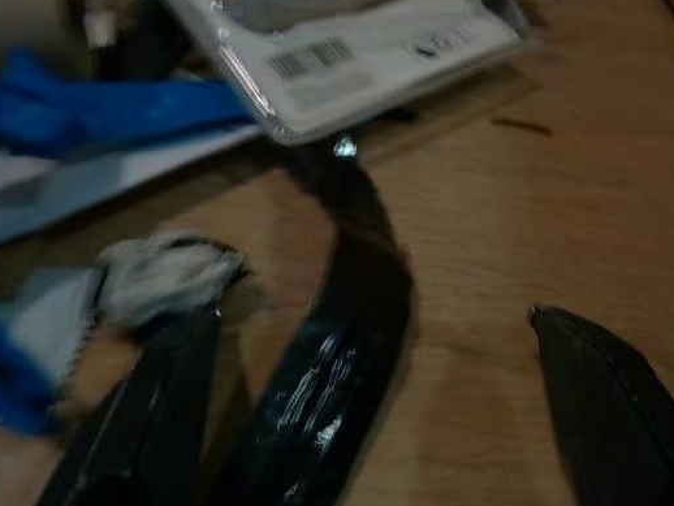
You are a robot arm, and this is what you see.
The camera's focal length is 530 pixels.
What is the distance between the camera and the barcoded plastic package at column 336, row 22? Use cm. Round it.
15 centimetres
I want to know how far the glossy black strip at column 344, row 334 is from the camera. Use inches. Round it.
4 inches
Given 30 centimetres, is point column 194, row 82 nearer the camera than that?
yep
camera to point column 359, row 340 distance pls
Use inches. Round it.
4 inches
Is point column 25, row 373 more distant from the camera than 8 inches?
nope
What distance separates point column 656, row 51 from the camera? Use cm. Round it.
19 centimetres
